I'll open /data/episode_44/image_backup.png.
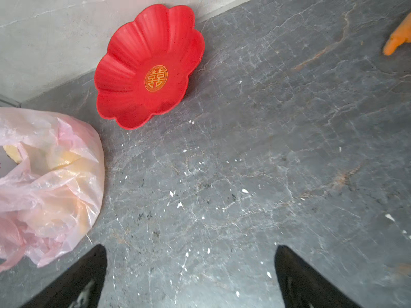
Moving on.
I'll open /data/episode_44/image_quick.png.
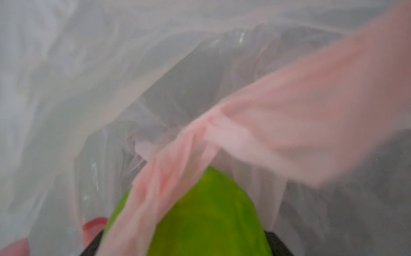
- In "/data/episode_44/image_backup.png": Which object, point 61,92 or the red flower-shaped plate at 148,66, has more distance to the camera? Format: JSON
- {"result": "point 61,92"}
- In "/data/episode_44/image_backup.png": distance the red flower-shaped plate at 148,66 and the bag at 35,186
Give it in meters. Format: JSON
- {"result_m": 0.306}
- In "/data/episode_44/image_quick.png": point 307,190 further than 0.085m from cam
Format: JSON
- {"result": true}
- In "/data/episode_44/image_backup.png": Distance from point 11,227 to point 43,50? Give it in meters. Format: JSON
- {"result_m": 0.398}
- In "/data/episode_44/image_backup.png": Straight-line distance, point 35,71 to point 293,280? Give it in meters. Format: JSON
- {"result_m": 0.715}
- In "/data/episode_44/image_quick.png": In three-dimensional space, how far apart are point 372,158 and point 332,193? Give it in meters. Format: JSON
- {"result_m": 0.023}
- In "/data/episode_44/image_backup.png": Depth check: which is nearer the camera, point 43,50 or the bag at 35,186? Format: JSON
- {"result": "bag at 35,186"}
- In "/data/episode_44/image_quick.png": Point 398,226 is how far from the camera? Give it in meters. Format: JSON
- {"result_m": 0.101}
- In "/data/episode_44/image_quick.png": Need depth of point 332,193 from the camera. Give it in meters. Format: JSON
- {"result_m": 0.109}
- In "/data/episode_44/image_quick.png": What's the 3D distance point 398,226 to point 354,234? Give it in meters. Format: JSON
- {"result_m": 0.017}
